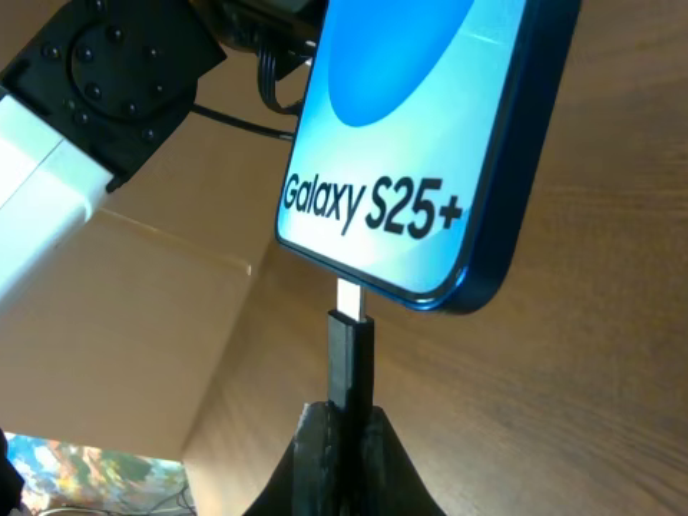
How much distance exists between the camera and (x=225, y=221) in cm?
89.4

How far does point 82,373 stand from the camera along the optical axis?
85.1cm

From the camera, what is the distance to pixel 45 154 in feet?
0.629

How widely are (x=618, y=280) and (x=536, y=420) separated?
0.111 meters

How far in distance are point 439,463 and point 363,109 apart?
0.352m

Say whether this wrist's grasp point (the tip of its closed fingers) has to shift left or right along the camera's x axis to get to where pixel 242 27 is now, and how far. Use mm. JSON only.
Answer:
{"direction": "left", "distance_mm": 47}

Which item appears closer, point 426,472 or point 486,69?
point 486,69

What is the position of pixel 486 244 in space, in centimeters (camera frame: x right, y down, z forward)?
(1.9, -0.2, 6.2)

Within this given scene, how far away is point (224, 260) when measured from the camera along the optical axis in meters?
0.905

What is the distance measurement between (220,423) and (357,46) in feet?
2.641

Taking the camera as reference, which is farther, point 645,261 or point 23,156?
point 645,261

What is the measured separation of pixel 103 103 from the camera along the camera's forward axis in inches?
7.58

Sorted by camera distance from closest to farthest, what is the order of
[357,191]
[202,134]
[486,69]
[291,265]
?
[486,69] → [357,191] → [291,265] → [202,134]

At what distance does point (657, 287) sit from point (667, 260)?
0.060 feet

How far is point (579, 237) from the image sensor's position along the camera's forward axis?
34.2 centimetres

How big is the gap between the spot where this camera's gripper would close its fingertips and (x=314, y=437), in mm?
21

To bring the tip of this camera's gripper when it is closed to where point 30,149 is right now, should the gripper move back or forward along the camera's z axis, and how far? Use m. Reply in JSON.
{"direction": "forward", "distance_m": 0.095}

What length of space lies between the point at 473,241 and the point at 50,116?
195 millimetres

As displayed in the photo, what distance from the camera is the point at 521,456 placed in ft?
1.043

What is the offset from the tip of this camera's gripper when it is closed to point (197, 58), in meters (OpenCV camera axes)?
(-0.066, -0.121, 0.107)

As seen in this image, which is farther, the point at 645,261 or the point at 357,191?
the point at 645,261

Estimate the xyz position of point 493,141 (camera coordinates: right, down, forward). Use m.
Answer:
(0.020, -0.016, 0.061)

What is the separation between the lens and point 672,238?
28.5 cm

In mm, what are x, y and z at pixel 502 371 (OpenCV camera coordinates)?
(123, 88, 357)

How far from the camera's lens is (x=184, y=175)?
2.810ft

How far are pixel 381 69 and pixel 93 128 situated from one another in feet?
0.506

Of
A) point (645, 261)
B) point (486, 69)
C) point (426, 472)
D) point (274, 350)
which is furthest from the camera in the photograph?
point (274, 350)
